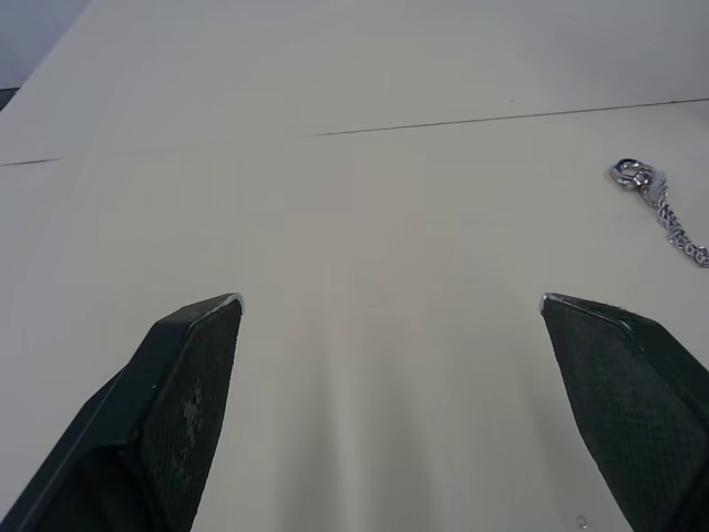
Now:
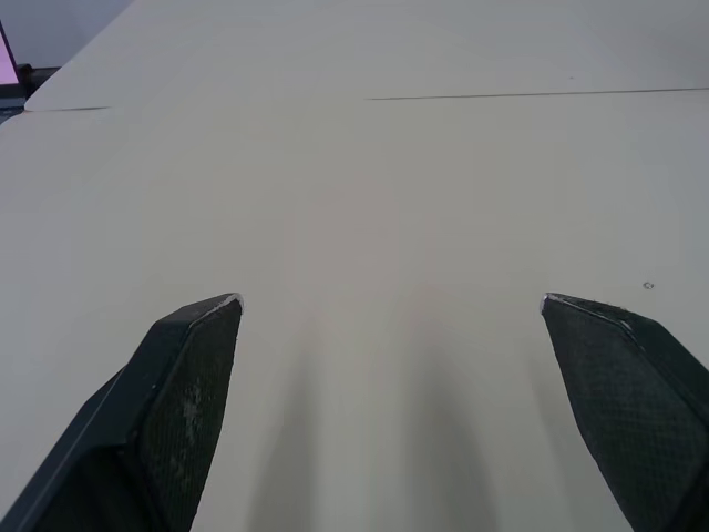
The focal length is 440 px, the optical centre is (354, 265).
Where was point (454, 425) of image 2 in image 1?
[420, 475]
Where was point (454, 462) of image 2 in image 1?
[422, 513]
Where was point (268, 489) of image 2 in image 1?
out of view
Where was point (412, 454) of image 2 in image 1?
[383, 509]
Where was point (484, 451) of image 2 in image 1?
[448, 499]
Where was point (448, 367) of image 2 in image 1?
[411, 417]
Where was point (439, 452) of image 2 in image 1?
[407, 504]
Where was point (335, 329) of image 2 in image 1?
[303, 387]
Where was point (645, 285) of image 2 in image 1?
hidden
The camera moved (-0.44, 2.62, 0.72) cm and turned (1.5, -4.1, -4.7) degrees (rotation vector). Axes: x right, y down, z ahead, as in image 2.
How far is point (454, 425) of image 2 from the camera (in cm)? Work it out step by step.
Same point in image 1: (420, 475)
Lens distortion: small
With the camera's turn undone = (420, 475) rotated by (-1.5, 4.1, 4.7) degrees = (435, 498)
Disparity in y = 498 - 425 = 73 px
Pixels from centre = 498 - 265 = 233 px
Depth = (focal length * move down - pixels from centre * move ahead) / disparity = (440 * 2.62 - 233 * 0.72) / 73 = (1152.8 - 167.76) / 73 = 985.04 / 73 = 13.5 cm
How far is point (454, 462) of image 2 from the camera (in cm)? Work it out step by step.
Same point in image 1: (422, 513)
Lens distortion: small
With the camera's turn undone = (422, 513) rotated by (-1.5, 4.1, 4.7) degrees = (434, 538)
Disparity in y = 538 - 462 = 76 px
Pixels from centre = 538 - 265 = 273 px
Depth = (focal length * move down - pixels from centre * move ahead) / disparity = (440 * 2.62 - 273 * 0.72) / 76 = (1152.8 - 196.56) / 76 = 956.24 / 76 = 12.6 cm
